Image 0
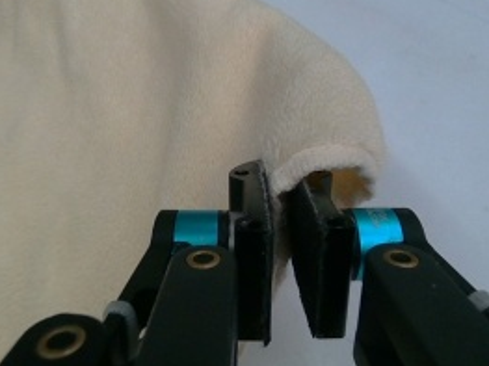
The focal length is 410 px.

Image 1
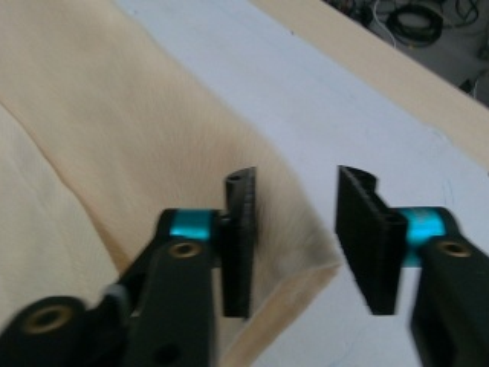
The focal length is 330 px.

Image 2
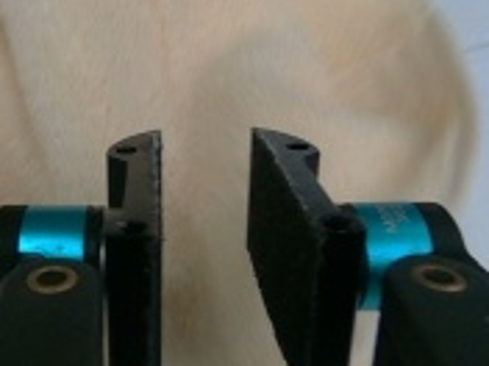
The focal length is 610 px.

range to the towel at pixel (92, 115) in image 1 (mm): 205
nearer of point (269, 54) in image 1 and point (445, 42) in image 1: point (269, 54) in image 1
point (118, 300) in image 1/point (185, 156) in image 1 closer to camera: point (118, 300) in image 1
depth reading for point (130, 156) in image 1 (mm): 190
